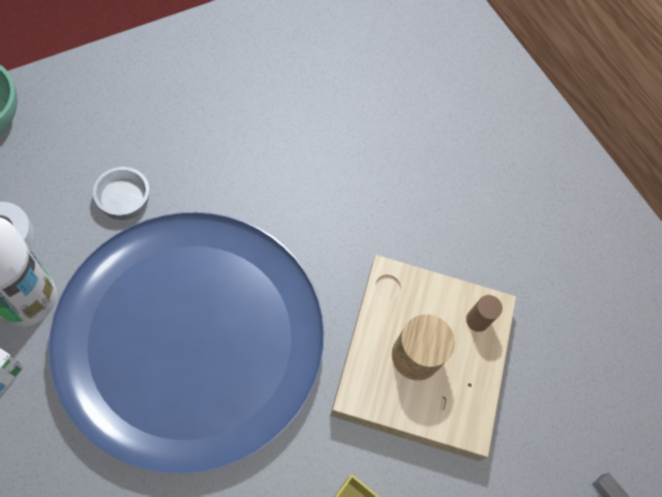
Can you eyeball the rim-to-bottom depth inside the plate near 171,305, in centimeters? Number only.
1.8
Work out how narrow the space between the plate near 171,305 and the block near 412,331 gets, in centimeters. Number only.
2.3
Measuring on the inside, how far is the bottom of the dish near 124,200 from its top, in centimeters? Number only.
1.5
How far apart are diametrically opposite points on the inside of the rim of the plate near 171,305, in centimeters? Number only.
26.7
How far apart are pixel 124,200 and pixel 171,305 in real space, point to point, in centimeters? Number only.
13.6
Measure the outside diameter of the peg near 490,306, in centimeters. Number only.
2.5
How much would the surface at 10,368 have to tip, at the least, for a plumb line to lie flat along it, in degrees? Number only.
0
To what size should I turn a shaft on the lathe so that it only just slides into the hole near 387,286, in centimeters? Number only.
2.8
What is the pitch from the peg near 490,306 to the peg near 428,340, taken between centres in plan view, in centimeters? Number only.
7.8
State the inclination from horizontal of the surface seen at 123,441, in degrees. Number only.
20
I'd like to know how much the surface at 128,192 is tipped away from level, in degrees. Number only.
0
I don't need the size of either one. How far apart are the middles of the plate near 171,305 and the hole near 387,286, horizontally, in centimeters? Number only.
20.8
